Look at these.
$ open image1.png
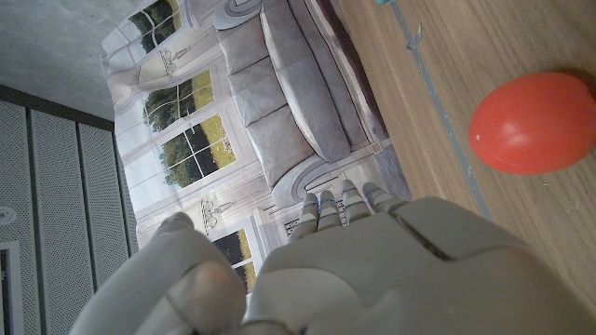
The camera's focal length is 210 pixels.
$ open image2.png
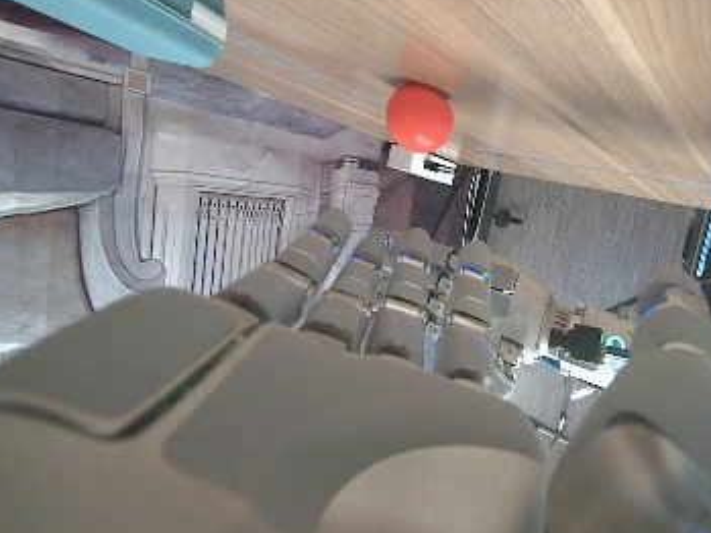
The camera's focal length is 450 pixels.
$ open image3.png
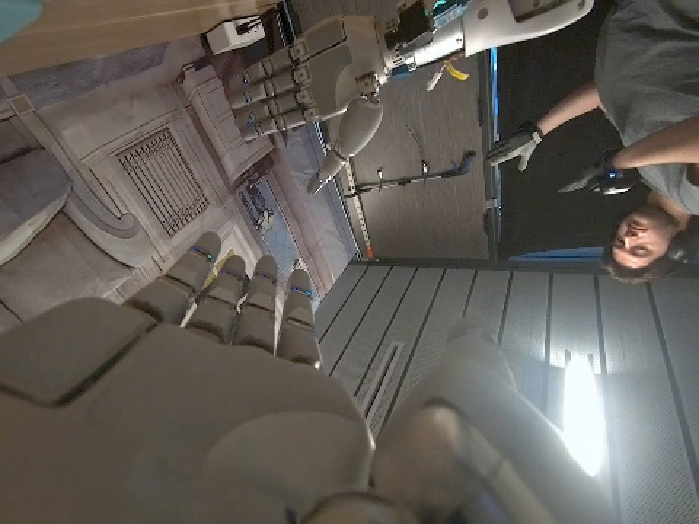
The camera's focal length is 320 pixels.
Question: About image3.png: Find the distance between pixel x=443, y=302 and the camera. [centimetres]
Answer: 165.4 centimeters

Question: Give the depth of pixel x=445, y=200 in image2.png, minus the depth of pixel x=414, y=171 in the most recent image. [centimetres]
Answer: -59.0 centimeters

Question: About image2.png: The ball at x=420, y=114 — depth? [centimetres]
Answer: 38.1 centimeters

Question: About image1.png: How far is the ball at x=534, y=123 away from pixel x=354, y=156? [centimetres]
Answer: 42.2 centimeters

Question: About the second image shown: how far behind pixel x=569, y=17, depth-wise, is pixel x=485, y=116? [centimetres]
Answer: 24.0 centimeters

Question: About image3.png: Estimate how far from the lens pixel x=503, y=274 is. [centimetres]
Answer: 169.2 centimeters

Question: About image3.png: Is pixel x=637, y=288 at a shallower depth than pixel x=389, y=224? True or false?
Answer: True

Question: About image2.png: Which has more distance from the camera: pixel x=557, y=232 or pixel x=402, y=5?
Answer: Pixel x=557, y=232

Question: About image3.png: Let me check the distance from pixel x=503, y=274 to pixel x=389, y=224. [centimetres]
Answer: 60.2 centimeters

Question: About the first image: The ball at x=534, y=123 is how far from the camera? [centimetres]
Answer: 11.8 centimeters

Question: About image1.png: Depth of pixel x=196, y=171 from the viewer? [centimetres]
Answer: 63.9 centimeters

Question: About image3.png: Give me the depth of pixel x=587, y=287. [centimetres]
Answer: 149.6 centimeters

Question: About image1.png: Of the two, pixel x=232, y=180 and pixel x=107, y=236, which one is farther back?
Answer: Pixel x=107, y=236

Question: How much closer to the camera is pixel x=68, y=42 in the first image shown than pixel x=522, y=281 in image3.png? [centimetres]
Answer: 75.1 centimeters

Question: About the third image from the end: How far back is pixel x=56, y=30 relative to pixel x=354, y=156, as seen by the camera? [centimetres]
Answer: 27.8 centimeters

